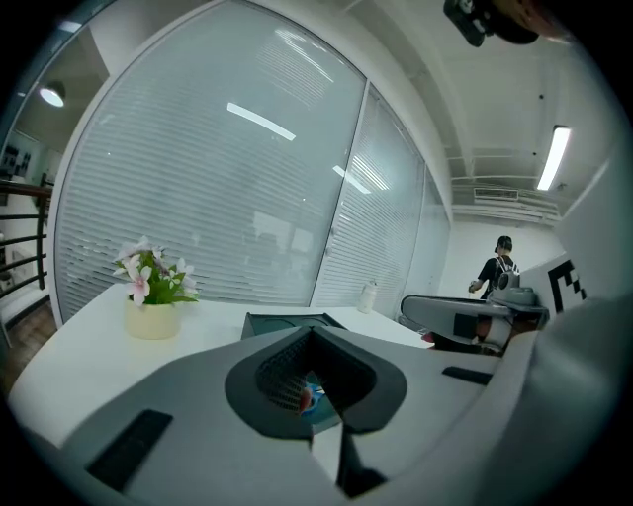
<question>Would you say the box lid at column 289, row 321 is behind the spot at column 267, row 156, depth-wise, from the camera's view?</question>
<answer>no</answer>
<question>What is the distance between the box lid at column 289, row 321 and the spot at column 437, row 301, measured point to point, in centimetres?</question>
<answer>34.3</answer>
<question>Checking: how far is the spot at column 397, row 306 from my camera right now, in centimetres?</question>
<answer>136.1</answer>
<question>Report the depth value at the spot at column 265, row 251. In centimetres, please.</question>
<answer>54.9</answer>
<question>How far away does the spot at column 437, row 142 sit from the point where this was shot, in centimetres?</question>
<answer>162.5</answer>
<question>Tell me: the spot at column 448, row 196 or the spot at column 437, row 301, which is nearer the camera?</question>
<answer>spot at column 437, row 301</answer>
<question>Distance between the spot at column 265, row 251 and the spot at column 358, row 284 please
In centimetres, please.</question>
<answer>61.7</answer>
